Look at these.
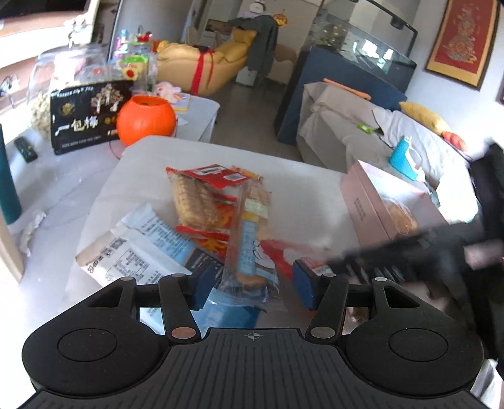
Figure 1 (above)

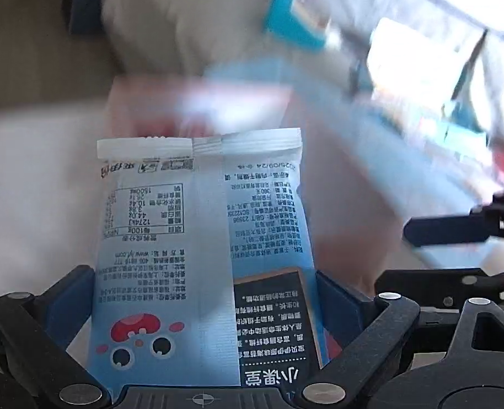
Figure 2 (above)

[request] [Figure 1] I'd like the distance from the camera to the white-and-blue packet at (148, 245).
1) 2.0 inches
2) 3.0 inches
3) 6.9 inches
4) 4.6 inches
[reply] 3
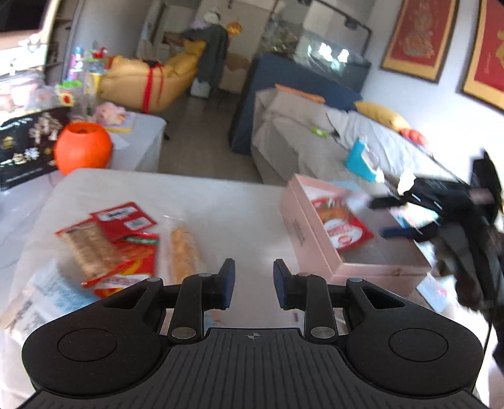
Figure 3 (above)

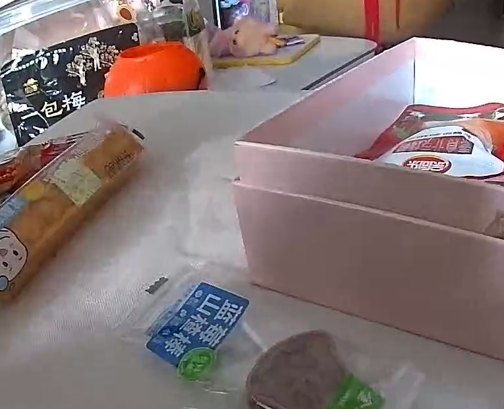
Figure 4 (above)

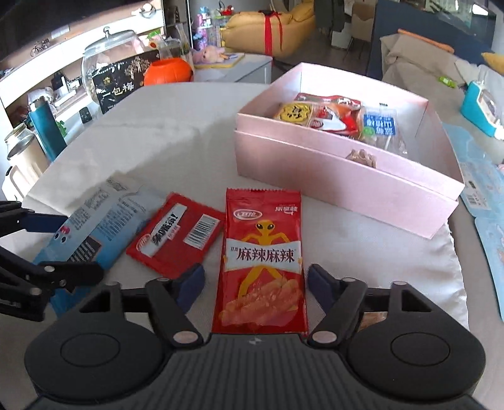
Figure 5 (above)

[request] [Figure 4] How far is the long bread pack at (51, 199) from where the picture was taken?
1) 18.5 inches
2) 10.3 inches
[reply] 2
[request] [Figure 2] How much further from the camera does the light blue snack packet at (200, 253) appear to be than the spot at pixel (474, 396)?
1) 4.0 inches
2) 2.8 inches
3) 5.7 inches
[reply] 2
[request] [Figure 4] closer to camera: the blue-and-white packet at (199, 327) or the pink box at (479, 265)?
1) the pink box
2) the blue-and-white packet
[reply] 1
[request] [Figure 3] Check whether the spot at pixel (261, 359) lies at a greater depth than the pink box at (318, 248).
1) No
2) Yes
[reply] 1
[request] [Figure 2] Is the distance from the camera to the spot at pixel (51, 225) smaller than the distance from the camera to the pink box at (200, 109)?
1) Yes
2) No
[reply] 1
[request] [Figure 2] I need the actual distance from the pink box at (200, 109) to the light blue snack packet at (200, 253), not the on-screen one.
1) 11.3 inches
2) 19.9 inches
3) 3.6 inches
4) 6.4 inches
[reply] 1
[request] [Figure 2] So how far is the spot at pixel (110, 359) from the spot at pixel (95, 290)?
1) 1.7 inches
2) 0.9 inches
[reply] 2
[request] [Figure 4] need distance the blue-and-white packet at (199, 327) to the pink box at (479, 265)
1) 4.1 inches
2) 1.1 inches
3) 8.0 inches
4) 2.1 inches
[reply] 1
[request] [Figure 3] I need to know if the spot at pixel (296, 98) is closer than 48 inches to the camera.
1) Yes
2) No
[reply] 2
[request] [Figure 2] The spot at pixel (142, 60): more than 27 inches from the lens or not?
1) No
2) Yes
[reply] 2
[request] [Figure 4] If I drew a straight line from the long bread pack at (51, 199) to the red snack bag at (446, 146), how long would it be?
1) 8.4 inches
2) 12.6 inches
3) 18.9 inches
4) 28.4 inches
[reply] 1
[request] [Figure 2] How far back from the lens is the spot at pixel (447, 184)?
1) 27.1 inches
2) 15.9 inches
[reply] 1
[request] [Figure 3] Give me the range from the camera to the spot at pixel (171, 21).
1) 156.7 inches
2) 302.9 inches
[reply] 1
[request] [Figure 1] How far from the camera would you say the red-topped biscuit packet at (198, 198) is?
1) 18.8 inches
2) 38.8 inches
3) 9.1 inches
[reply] 3
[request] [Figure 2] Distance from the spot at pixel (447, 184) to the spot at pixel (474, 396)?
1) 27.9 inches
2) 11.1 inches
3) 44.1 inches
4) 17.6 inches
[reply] 1
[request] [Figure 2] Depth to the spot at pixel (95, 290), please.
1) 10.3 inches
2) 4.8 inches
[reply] 2
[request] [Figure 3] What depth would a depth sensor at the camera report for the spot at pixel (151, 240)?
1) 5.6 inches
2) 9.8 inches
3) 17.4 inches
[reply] 2
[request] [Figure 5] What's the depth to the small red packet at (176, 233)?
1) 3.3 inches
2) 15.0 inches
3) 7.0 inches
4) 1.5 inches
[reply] 3
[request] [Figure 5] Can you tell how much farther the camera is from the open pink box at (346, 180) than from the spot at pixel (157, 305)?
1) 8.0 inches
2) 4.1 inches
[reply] 2
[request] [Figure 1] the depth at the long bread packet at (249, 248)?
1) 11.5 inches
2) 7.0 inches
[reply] 2
